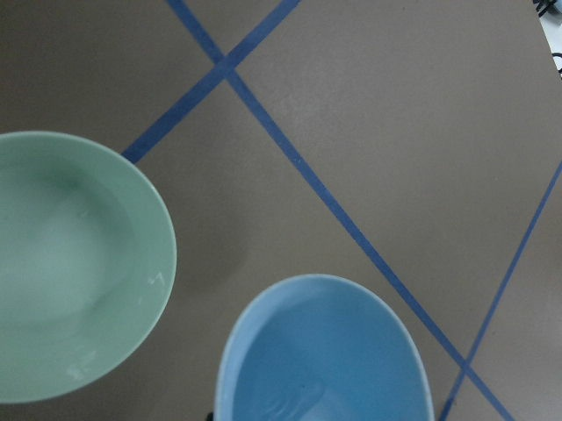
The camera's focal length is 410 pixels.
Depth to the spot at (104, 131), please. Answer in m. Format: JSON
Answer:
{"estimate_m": 0.234}
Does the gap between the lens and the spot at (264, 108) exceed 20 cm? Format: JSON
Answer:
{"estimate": true}
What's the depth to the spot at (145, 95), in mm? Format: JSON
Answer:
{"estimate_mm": 245}
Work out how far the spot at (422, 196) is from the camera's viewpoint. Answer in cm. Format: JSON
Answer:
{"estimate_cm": 38.8}
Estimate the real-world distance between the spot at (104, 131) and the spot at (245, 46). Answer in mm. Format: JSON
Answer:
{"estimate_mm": 113}
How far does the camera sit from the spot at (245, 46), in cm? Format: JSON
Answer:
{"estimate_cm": 28.2}
